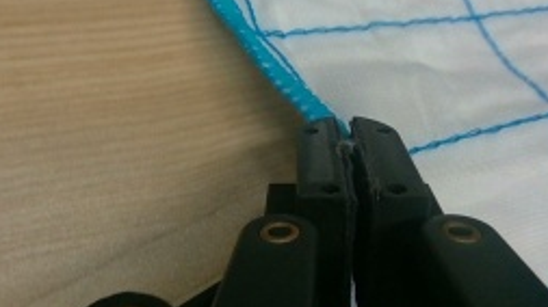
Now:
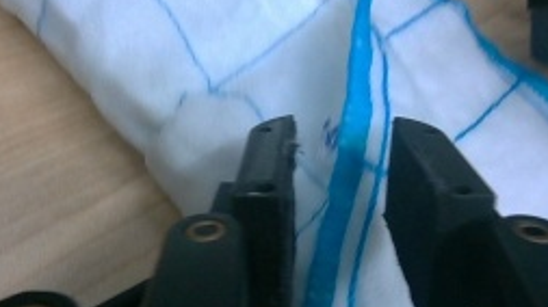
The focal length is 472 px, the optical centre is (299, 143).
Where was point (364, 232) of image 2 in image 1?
out of view
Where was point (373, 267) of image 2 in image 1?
out of view
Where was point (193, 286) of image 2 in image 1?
on the gripper
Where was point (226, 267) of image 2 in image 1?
on the gripper
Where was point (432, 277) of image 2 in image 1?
on the gripper
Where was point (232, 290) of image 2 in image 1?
on the gripper
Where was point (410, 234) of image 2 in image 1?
on the gripper
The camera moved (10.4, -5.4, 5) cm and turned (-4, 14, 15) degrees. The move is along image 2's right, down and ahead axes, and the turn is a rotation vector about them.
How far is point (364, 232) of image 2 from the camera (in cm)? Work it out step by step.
Same point in image 1: out of view, so can't triangulate
Depth by eye ~ 10.2 cm
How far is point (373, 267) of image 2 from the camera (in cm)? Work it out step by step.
Same point in image 1: out of view, so can't triangulate
Depth by eye ~ 10.0 cm
